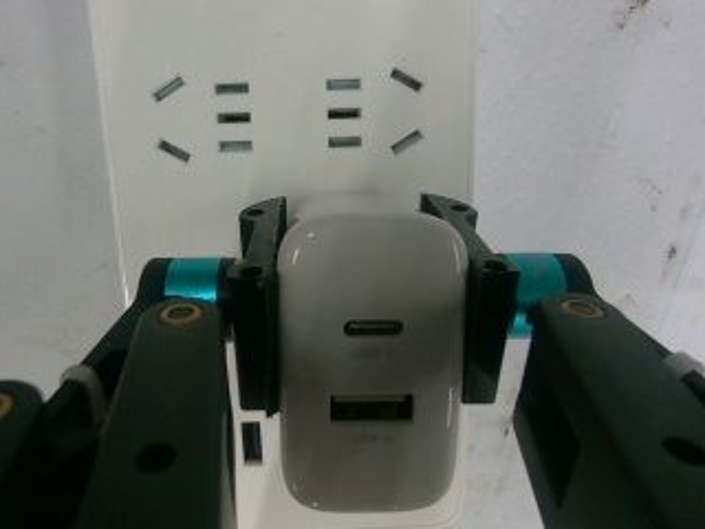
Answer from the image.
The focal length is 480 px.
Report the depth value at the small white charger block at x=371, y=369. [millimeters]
66 mm or so.
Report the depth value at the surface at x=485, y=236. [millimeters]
149 mm or so.
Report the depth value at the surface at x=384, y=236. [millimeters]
62 mm or so.
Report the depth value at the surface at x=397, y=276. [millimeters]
63 mm or so.
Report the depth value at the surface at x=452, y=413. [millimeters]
69 mm or so.
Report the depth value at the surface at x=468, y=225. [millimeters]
81 mm or so.
